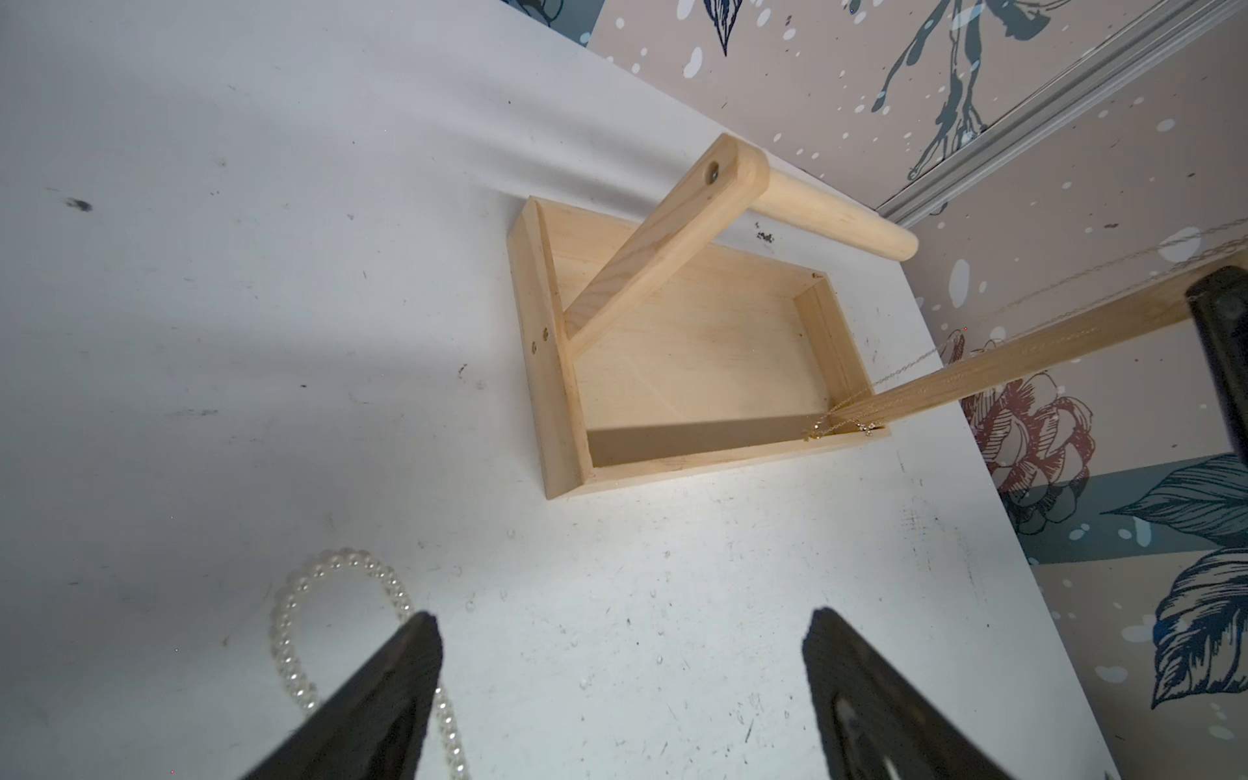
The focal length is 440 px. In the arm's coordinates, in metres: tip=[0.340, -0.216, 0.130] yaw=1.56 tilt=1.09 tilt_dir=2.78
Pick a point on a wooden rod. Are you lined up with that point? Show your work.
Wooden rod: pixel (1141, 312)
Where the gripper would land if lowered vertically: (463, 637)
Error right in the image ≈ 0.282 m
Error up in the image ≈ 0.145 m
Image right, in the arm's axes = (cos(yaw), sin(yaw)) = (cos(1.56), sin(1.56)) = (0.011, 1.000)
Image up, in the arm's axes = (-sin(yaw), cos(yaw)) = (-1.000, 0.011)
Move = error right * image right + error up * image up = 0.282 * (0.011, 1.000) + 0.145 * (-1.000, 0.011) = (-0.142, 0.284) m
Target = tip + move = (0.340, -0.216) + (-0.142, 0.284) = (0.198, 0.068) m
Distance to move = sqrt((-0.142)^2 + 0.284^2) = 0.318 m
Lined up (within 0.02 m)? 0.318 >= 0.02, so no
